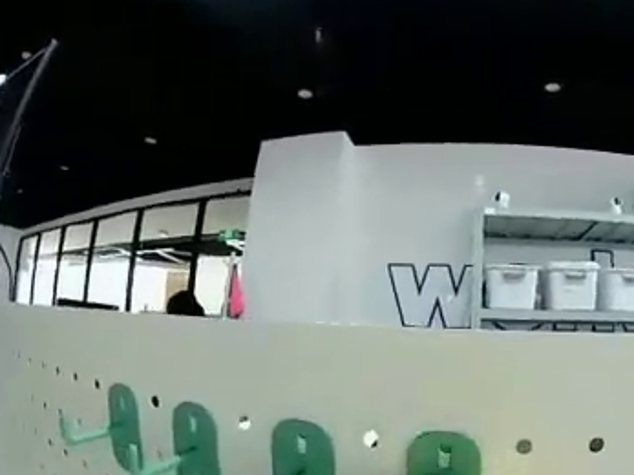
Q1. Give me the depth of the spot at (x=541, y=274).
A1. about 1.80 m

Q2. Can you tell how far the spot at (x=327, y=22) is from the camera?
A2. about 2.09 m

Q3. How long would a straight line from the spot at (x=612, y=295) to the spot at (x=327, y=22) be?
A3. about 2.27 m

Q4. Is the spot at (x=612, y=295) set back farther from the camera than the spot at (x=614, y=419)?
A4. yes

